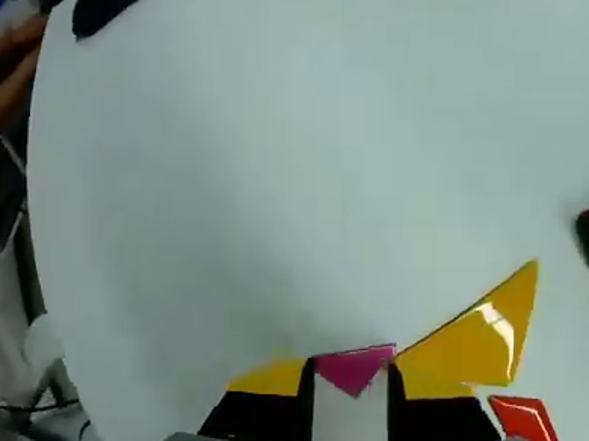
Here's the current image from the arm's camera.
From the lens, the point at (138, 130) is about 17.2 centimeters away.
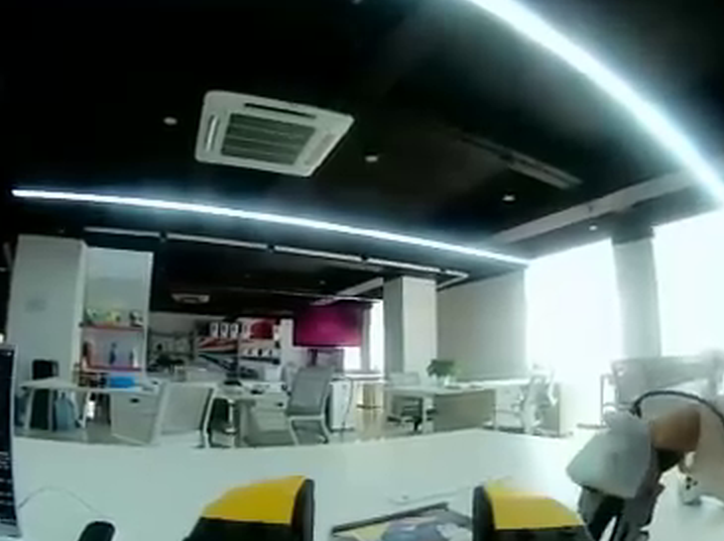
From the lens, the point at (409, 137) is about 302.6 centimeters away.
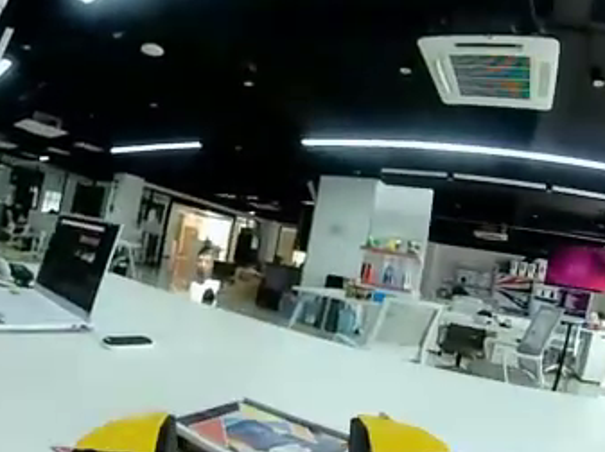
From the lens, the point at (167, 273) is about 479.4 centimeters away.
